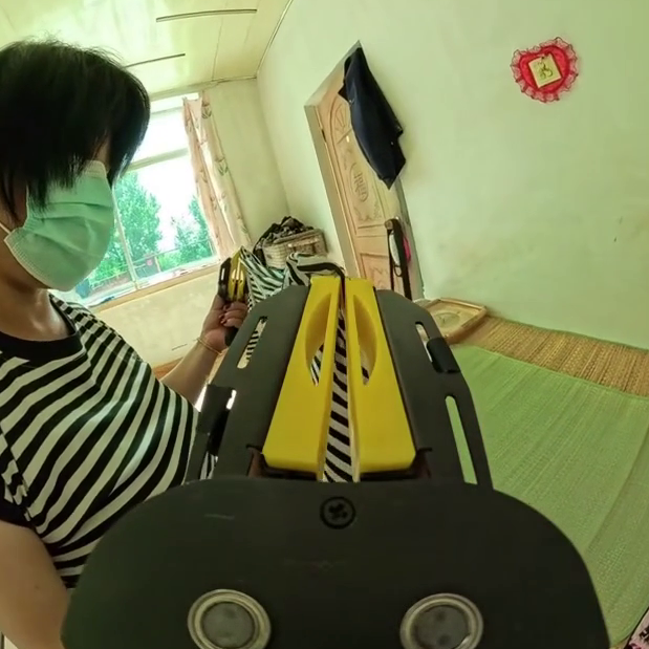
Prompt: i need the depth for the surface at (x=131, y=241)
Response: about 344.0 cm

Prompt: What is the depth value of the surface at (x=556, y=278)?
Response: about 109.4 cm

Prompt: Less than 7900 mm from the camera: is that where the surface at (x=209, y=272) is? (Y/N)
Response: Y

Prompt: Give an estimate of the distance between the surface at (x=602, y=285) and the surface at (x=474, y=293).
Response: about 79.3 cm

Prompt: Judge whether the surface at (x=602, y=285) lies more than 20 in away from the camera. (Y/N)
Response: Y

